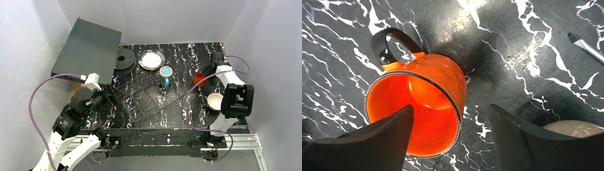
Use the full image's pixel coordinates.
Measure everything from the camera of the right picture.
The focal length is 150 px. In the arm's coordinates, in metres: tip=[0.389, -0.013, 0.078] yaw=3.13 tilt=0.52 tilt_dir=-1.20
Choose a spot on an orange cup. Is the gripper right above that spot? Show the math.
Orange cup: at (419, 107)
Spot straight below the gripper: (456, 82)
Offset right in the picture ≈ -0.044 m
Offset up in the picture ≈ -0.027 m
Picture right, in the arm's axes = (cos(yaw), sin(yaw)) = (cos(3.13), sin(3.13)) = (-1.000, 0.012)
Picture up, in the arm's axes = (-sin(yaw), cos(yaw)) = (-0.012, -1.000)
Move = offset right × picture right + offset up × picture up = -0.044 × (-1.000, 0.012) + (-0.027) × (-0.012, -1.000) = (0.044, 0.026) m
Target = tip + move = (0.389, -0.013) + (0.044, 0.026) = (0.433, 0.013) m
Length of the move = √(0.044² + 0.026²) = 0.051 m
Lined up (within 0.02 m)? 0.051 ≥ 0.02, so no
